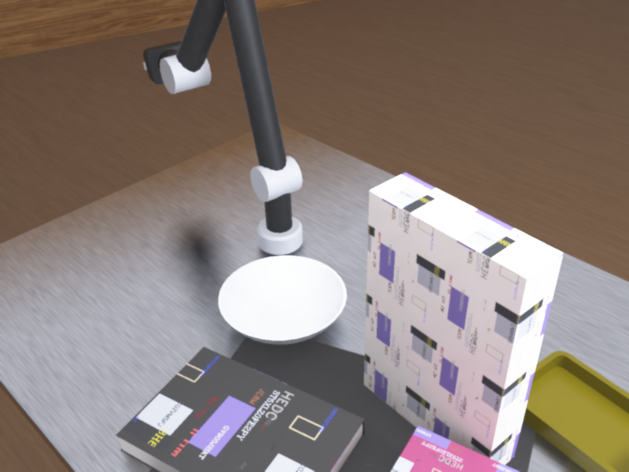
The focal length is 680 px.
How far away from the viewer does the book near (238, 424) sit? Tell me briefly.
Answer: The depth is 776 millimetres.
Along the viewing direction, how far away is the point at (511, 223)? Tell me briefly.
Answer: About 2196 millimetres.
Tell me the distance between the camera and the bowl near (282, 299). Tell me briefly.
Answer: Close to 985 millimetres.
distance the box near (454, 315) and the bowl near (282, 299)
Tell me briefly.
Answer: Close to 372 millimetres.
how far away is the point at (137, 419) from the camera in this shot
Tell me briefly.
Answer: Maybe 785 millimetres.
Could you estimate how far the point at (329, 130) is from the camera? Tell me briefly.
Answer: 2757 millimetres.
